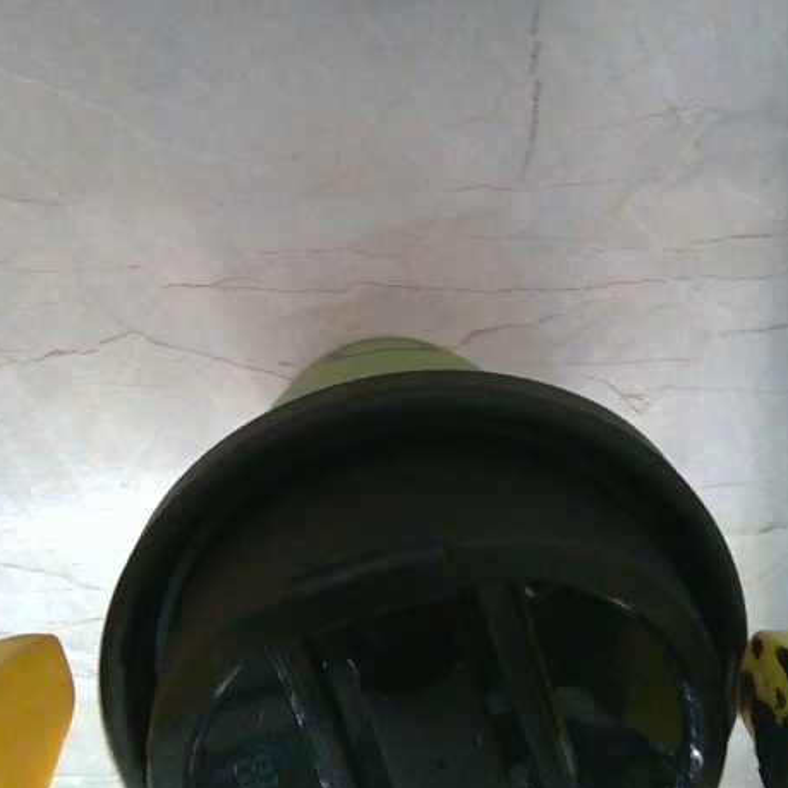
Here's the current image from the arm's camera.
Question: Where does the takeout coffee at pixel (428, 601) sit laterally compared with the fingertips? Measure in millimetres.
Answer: right by 2

